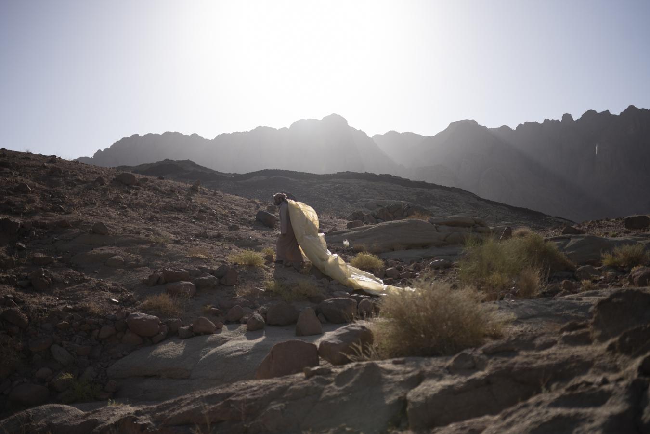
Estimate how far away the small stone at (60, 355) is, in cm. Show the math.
Edge pixels: (50, 346), (72, 363)
True span ≈ 34.8 cm
Apparent span = √((72 − 50)² + (363 − 346)²) = 28 px
Focal length ≈ 420 px
Distance from the camera = focal length × true span ÷ apparent span = 420 × 34.8 ÷ 28 = 522.0 cm
